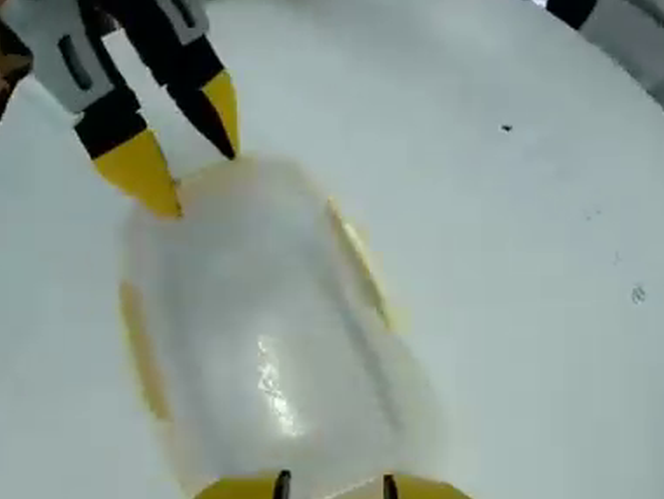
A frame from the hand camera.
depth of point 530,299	9.5 inches.
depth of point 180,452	6.9 inches.
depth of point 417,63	16.0 inches.
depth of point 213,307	8.8 inches.
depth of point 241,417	7.5 inches.
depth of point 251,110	13.1 inches.
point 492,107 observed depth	14.6 inches.
